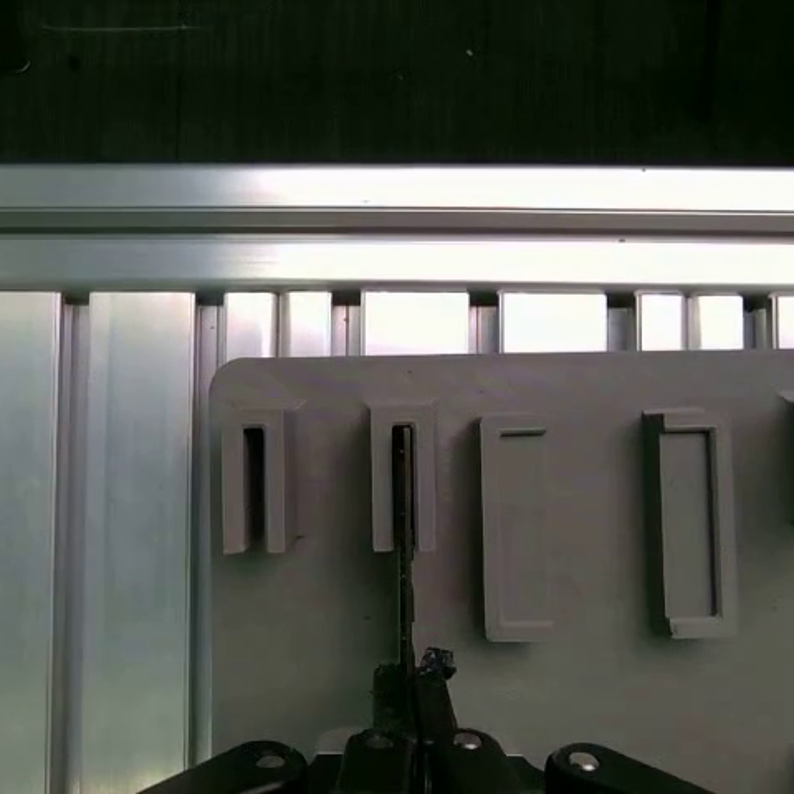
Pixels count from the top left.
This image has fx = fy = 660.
Lengthwise, the grey holder block at column 688, row 497 comes in at around 2 inches.
The camera depth at the grey holder block at column 688, row 497 is 7 inches.
